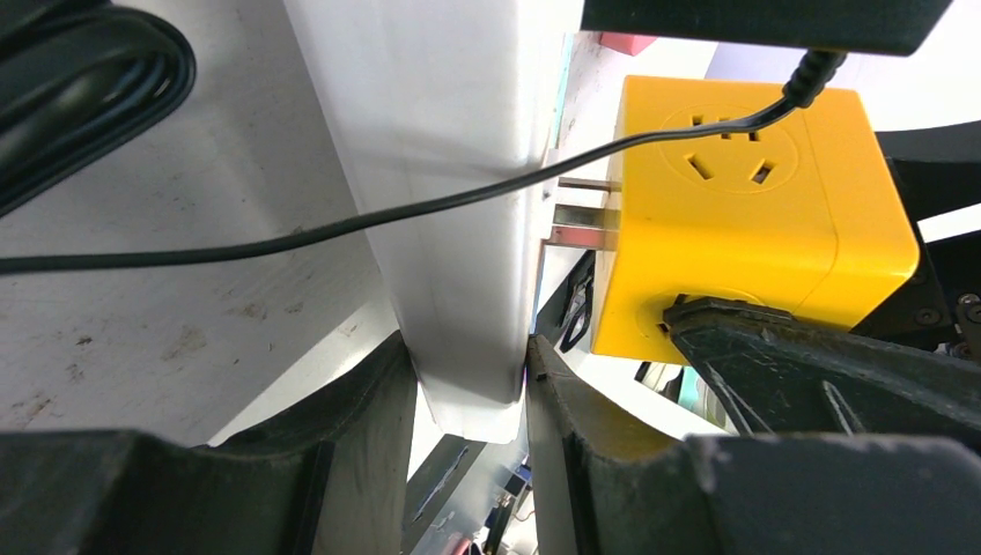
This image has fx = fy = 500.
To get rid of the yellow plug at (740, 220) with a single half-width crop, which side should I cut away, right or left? right
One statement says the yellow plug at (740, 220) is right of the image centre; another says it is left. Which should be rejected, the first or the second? the second
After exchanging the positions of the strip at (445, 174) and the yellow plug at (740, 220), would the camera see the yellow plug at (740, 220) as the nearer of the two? yes
